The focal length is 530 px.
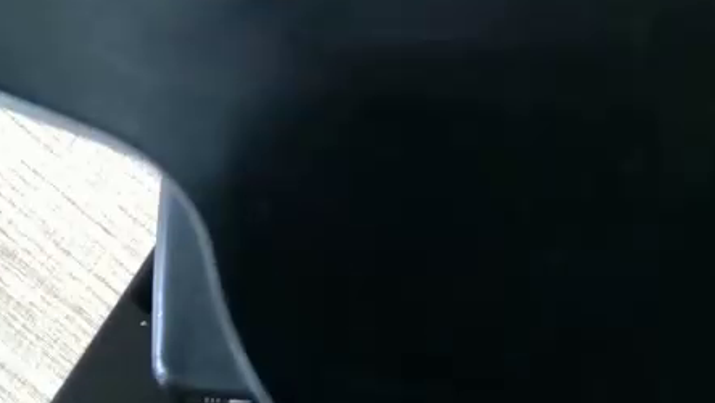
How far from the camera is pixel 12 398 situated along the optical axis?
0.549ft

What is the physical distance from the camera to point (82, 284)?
169 millimetres

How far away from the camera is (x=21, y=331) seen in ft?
0.56

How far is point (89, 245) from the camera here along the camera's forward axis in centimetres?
17.0

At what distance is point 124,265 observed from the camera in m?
0.17

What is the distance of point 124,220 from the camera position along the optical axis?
0.558 ft

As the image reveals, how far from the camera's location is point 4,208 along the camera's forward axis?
174 mm
